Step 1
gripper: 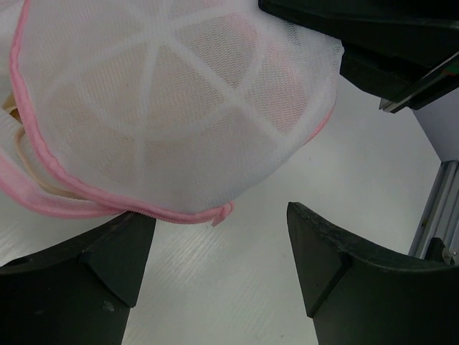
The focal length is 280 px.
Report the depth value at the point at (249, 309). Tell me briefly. That's 274 mm.
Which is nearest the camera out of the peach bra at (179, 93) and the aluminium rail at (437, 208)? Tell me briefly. Closer: the peach bra
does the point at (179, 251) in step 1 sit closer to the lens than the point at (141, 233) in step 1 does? No.
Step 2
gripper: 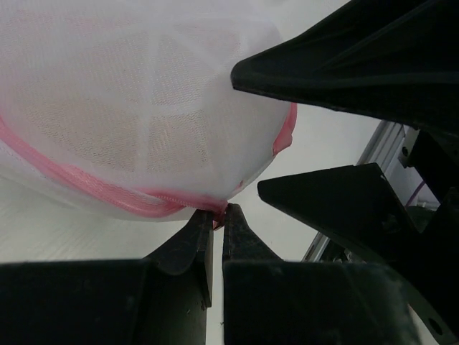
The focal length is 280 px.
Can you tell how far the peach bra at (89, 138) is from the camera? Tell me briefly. Estimated at 118 mm.
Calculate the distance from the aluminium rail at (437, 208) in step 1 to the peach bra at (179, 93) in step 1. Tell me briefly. About 571 mm, straight-line.
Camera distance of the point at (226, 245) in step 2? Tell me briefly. It's about 88 mm away.
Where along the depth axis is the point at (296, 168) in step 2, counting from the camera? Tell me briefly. Looks like 402 mm.
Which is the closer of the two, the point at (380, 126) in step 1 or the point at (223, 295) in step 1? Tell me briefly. That would be the point at (223, 295) in step 1.
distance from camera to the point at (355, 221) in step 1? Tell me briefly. Somewhere near 381 mm.
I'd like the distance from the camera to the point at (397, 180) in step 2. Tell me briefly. 655 mm, roughly.
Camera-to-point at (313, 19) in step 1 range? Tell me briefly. Maybe 112 mm.
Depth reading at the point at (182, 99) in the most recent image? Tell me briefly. 119 mm.
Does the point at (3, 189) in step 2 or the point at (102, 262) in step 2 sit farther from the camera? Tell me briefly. The point at (3, 189) in step 2.
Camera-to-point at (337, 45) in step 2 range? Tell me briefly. Maybe 100 mm.
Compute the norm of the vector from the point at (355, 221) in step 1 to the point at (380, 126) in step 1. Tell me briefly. My estimate is 172 mm.
